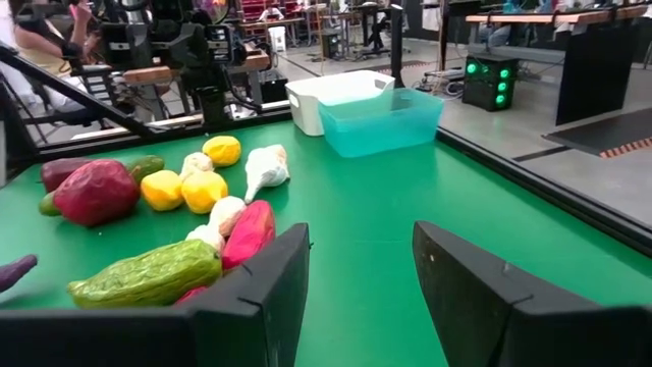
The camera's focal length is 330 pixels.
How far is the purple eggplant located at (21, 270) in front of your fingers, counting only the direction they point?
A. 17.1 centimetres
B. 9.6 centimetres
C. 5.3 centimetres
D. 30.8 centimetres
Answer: A.
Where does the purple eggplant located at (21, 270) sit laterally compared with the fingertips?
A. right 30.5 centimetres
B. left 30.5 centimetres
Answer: B.
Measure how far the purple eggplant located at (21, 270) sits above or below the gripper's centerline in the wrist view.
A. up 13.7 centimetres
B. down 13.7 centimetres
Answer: B.
